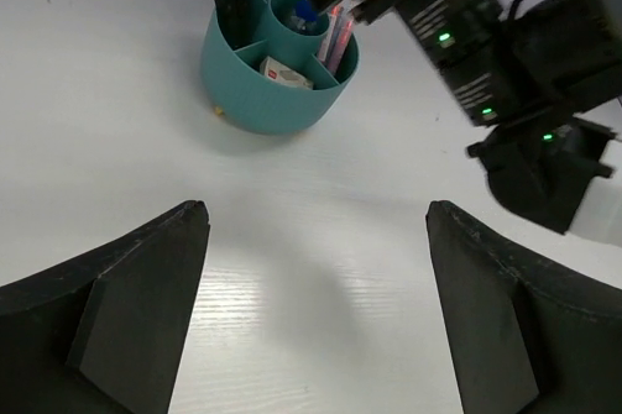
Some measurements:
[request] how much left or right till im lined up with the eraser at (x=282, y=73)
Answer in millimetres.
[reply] 42 millimetres left
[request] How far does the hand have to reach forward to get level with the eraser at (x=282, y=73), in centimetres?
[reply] approx. 26.1 centimetres
